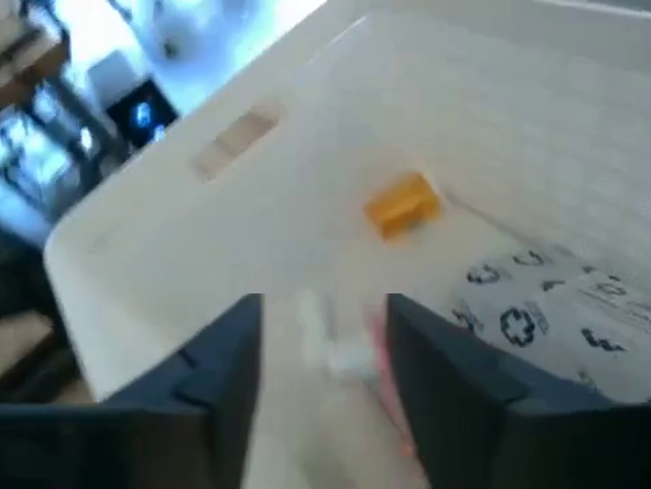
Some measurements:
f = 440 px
Which vertical image direction gets the gripper lined up with the small red-white box located at (338, 349)? Answer: down
Should the gripper translate right or left in the image frame to increase separation from the orange vial? Answer: left
Given the orange vial, is the small red-white box located at (338, 349) down or up from it in the picture? Answer: down
Which lateral side of the small red-white box located at (338, 349), as seen in the photo, are the fingertips on? Answer: left
